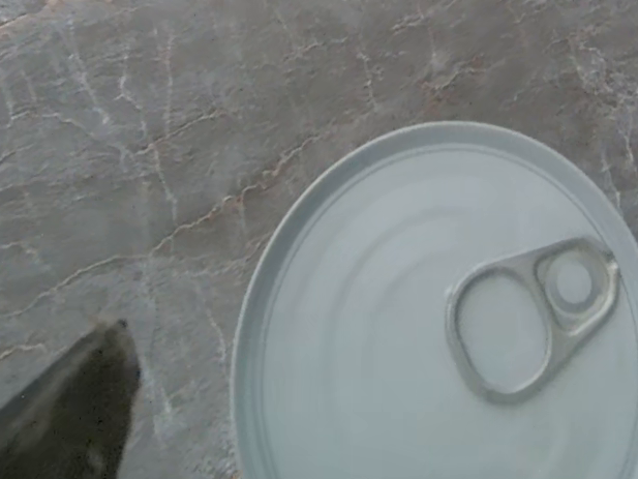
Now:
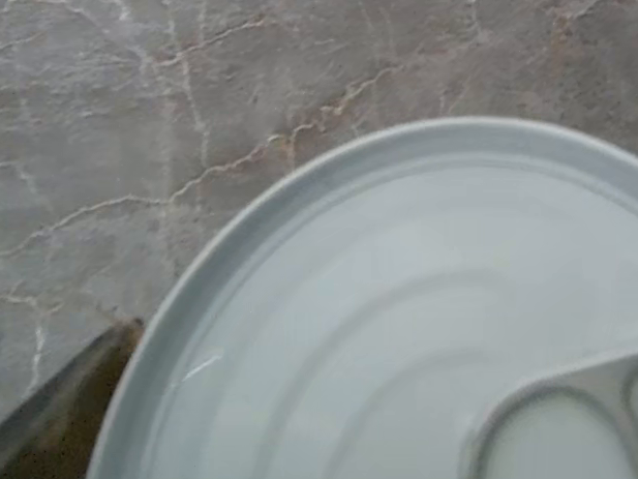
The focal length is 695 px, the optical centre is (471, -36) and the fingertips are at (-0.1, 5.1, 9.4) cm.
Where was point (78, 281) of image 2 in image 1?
[78, 326]
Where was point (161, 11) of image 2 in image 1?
[135, 114]
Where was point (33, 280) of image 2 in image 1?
[41, 331]
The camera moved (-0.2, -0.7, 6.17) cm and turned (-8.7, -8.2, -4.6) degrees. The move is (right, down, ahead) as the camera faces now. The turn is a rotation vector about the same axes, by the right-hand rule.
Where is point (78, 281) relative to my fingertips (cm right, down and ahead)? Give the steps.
Match in image 1: (78, 326)
Lens distortion: small
Without the rotation = (78, 326) rotated by (8.7, 8.2, 4.6) degrees = (198, 158)
Parallax in y = 158 - 281 = -123 px
Pixels from centre = 158 - (-36) = 194 px
Depth = (focal length * move down - pixels from centre * move ahead) / parallax = (695 * (-0.7) - 194 * 6.17) / (-123) = (-486.5 - 1196.98) / (-123) = -1683.48 / (-123) = 13.7 cm
Right of the camera: about -7.8 cm
Down from the camera: about 5.9 cm
Offset = (right, down, depth) - fingertips = (-7.8, 5.9, 13.7) - (-0.1, 5.1, 9.4) = (-7.7, 0.8, 4.3) cm
Between the fingers? no
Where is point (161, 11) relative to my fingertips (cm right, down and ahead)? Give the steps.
Match in image 1: (135, 114)
Lens distortion: small
Without the rotation = (135, 114) rotated by (8.7, 8.2, 4.6) degrees = (249, -20)
Parallax in x = 249 - 161 = 88 px
Pixels from centre = 249 - 471 = -222 px
Depth = (focal length * move right - pixels from centre * move ahead) / parallax = (695 * (-0.2) - (-222) * 6.17) / 88 = (-139 - (-1369.74)) / 88 = 1230.74 / 88 = 14.0 cm
Right of the camera = (x - centre x) * depth / focal length = (161 - 471) * 14.0 / 695 = -6.2 cm
Down from the camera = (y - centre y) * depth / focal length = (11 - (-36)) * 14.0 / 695 = 0.9 cm
Offset = (right, down, depth) - fingertips = (-6.2, 0.9, 14.0) - (-0.1, 5.1, 9.4) = (-6.1, -4.2, 4.6) cm
Between the fingers? no
